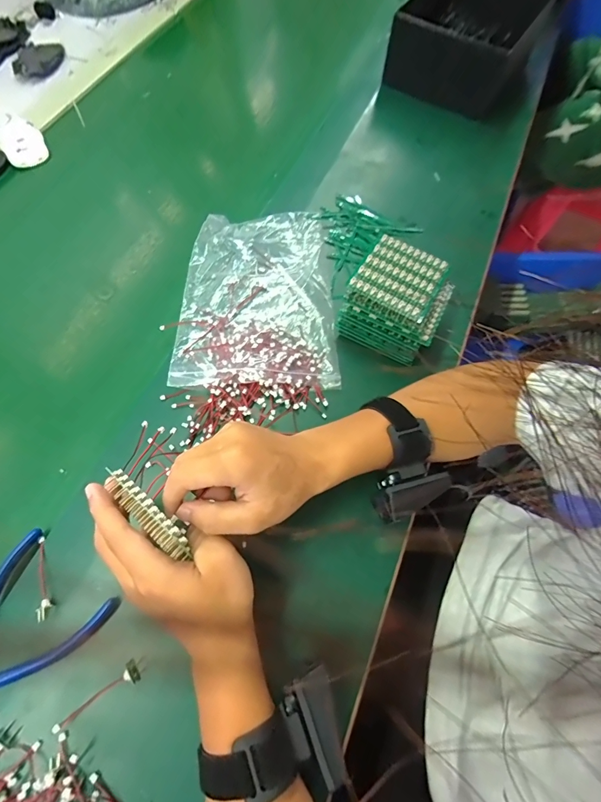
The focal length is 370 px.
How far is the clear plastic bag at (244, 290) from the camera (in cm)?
42.9
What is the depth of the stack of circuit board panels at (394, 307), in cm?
39.4
